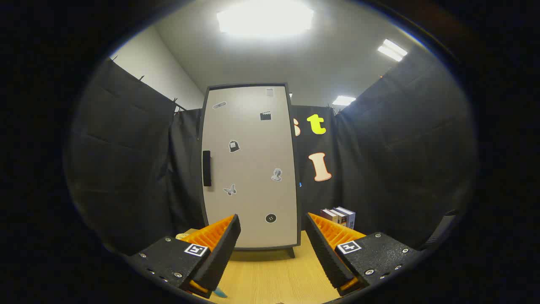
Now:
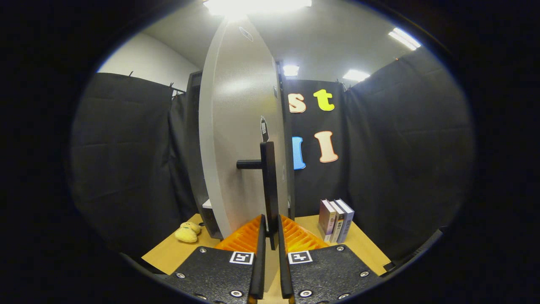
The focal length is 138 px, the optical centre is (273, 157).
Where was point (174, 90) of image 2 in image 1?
[177, 106]
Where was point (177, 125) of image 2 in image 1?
[177, 138]
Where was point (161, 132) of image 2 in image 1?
[162, 142]
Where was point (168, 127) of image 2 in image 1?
[168, 139]
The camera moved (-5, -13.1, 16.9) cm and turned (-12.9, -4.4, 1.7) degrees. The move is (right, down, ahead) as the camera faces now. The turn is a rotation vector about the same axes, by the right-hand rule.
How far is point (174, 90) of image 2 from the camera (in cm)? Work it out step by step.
Match in image 1: (177, 106)
Lens distortion: too large to triangulate
Depth ≈ 107.4 cm
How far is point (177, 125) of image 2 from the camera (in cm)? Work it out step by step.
Match in image 1: (177, 138)
Lens distortion: too large to triangulate
Depth ≈ 104.0 cm
